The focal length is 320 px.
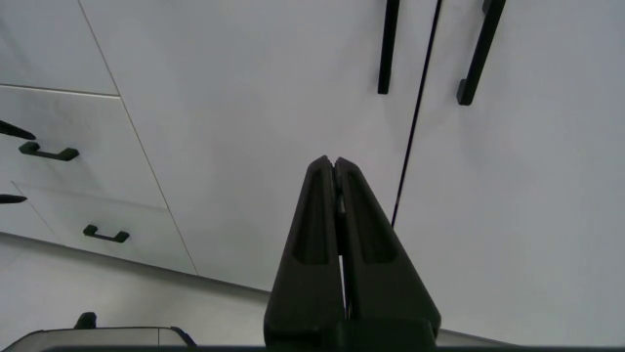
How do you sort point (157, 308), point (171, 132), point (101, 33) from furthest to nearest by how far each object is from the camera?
1. point (157, 308)
2. point (171, 132)
3. point (101, 33)

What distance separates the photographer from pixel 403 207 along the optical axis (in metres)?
0.44

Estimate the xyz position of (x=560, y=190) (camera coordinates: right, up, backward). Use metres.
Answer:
(0.303, -0.016, -0.371)

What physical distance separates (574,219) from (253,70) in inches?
17.24

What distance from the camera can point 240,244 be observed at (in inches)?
23.41

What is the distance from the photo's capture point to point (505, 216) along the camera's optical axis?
16.24 inches

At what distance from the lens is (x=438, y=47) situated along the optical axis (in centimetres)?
30.5

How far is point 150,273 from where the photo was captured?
0.77m

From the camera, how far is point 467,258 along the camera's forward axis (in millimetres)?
476

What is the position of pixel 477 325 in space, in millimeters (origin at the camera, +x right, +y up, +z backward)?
(313, -273, -573)

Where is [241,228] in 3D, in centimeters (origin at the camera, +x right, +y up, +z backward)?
(-11.6, -9.2, -56.1)

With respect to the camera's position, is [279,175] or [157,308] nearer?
[279,175]

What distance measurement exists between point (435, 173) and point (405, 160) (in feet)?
0.13

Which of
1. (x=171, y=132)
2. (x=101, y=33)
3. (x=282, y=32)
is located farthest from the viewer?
(x=171, y=132)

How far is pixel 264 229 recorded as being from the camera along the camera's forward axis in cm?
54.7

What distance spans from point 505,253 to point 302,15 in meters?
0.42

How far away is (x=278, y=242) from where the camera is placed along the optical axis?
1.831ft

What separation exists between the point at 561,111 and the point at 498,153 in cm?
7.0

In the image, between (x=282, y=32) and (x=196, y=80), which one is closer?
(x=282, y=32)

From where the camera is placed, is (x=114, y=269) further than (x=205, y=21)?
Yes

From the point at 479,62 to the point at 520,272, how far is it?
348mm

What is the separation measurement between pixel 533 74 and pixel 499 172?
120 millimetres

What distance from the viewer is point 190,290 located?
737 mm
